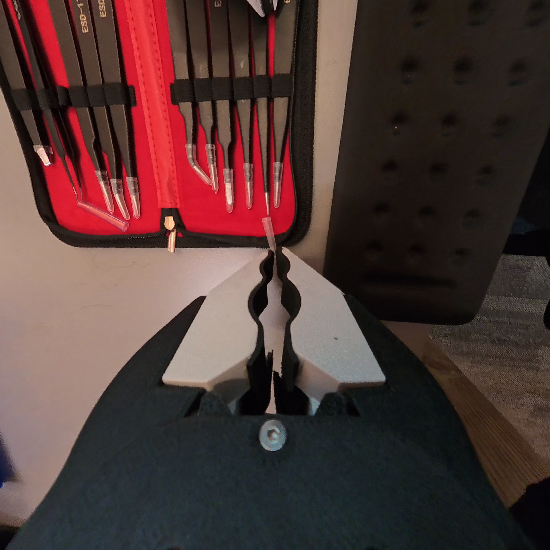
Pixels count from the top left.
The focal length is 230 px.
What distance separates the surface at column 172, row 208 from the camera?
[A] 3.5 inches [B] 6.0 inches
B
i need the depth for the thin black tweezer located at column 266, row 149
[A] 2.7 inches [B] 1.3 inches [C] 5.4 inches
C
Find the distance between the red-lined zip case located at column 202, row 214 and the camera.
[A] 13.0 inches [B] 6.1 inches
B
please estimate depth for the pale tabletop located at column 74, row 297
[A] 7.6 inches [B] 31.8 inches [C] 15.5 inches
A
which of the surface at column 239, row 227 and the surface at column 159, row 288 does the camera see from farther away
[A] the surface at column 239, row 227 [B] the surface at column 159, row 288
B
